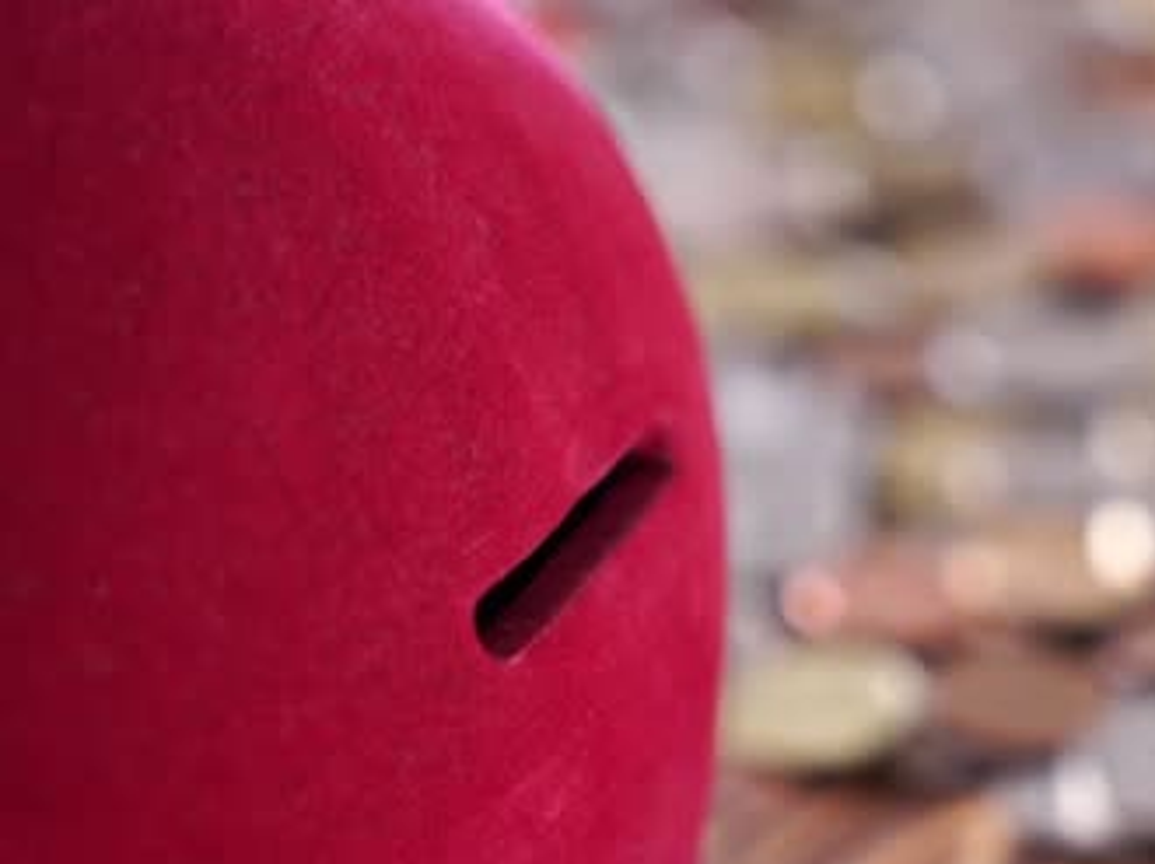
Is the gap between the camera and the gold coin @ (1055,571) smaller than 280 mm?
no
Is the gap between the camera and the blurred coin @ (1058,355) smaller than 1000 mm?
yes
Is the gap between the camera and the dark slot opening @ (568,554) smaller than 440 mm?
yes
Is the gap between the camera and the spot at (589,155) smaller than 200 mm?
no
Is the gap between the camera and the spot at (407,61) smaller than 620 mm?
yes
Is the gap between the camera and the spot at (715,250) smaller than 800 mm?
yes
